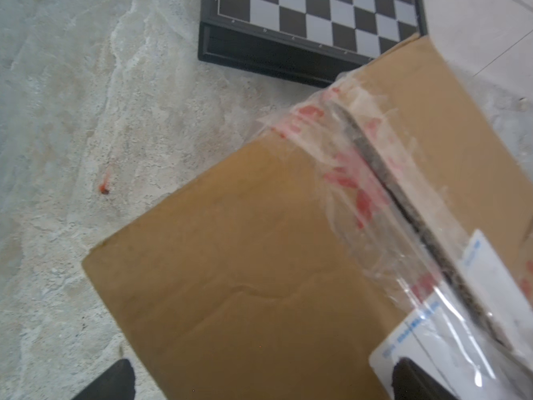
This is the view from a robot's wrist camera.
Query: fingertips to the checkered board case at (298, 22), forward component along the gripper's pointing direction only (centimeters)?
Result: About 23.9 cm, forward only.
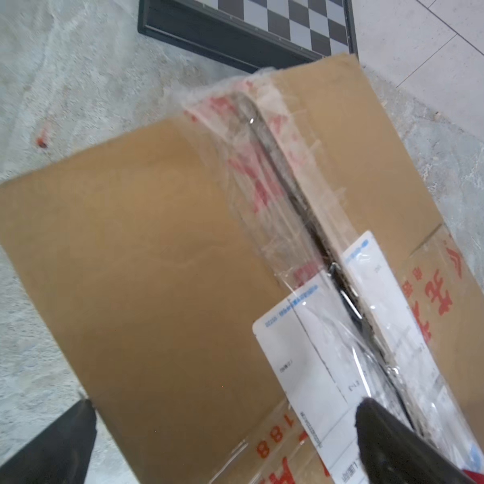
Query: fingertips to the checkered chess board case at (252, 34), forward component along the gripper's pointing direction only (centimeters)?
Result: About 26.9 cm, forward only.
